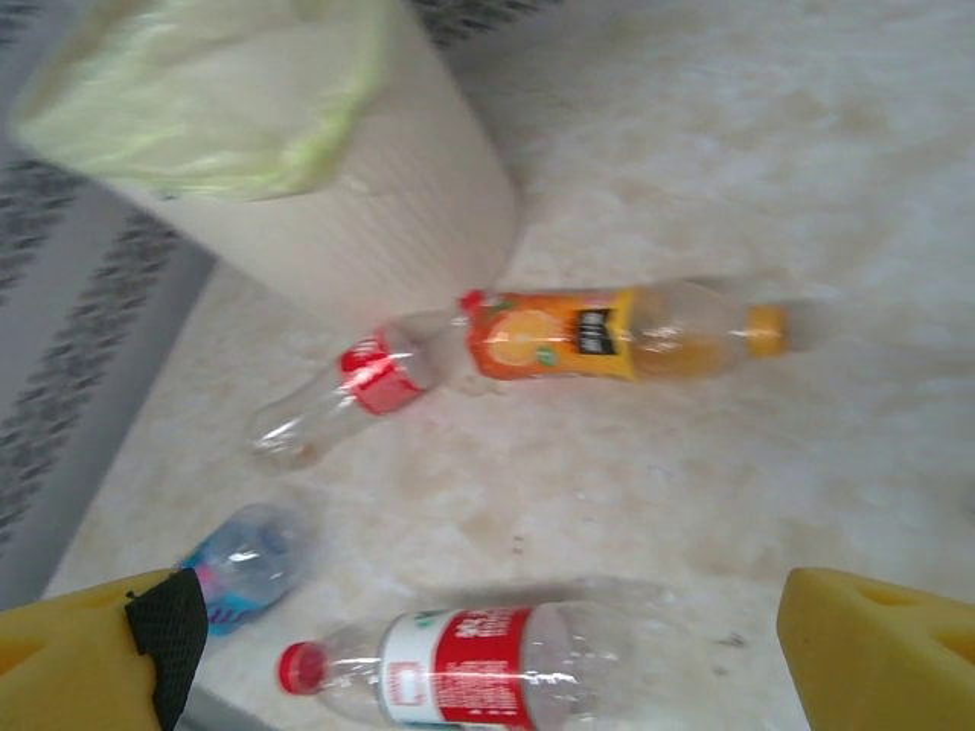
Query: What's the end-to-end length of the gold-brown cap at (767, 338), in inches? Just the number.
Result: 1.1
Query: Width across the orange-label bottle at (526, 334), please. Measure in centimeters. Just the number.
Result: 5.4
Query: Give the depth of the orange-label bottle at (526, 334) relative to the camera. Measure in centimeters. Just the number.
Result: 40.0
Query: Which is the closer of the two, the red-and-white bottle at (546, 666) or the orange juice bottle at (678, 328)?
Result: red-and-white bottle
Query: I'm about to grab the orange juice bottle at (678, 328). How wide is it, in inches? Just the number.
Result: 2.2
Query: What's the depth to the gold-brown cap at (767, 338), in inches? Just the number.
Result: 12.9
